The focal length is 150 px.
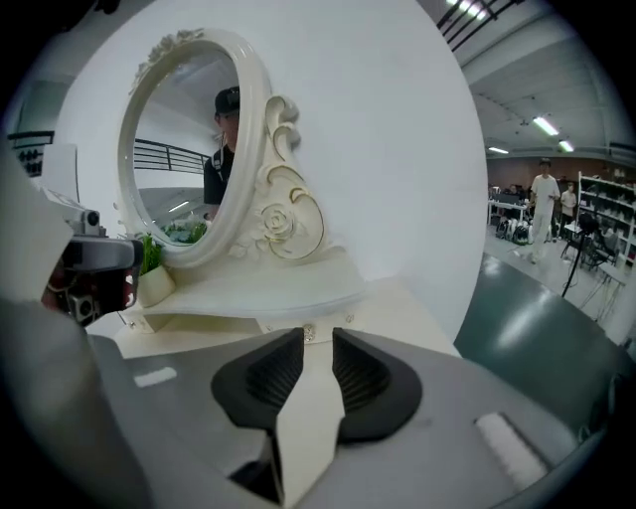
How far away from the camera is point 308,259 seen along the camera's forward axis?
0.303 metres

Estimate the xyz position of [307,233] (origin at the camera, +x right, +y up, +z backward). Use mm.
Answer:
(-20, 39, -280)

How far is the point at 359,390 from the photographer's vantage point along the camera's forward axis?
2.84 inches

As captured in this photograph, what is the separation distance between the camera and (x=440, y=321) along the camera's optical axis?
1.345 ft

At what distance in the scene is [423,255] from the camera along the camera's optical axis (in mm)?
323

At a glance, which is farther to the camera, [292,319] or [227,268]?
[227,268]

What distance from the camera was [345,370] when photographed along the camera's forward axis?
0.088m

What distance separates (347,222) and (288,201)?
0.118 metres

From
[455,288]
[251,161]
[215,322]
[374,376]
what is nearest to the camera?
[374,376]

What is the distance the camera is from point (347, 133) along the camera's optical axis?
0.750 feet

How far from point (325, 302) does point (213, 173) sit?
0.347 metres

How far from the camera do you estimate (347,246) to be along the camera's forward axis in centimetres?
30.4

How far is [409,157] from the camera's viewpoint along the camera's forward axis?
9.72 inches

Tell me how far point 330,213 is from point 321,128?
0.159 meters

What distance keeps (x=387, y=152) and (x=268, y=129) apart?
22.2cm

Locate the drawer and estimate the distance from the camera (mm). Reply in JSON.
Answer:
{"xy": [239, 325], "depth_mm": 291}

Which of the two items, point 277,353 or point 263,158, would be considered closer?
point 277,353

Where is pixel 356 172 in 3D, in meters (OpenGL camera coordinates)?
(0.071, 0.151, -0.254)
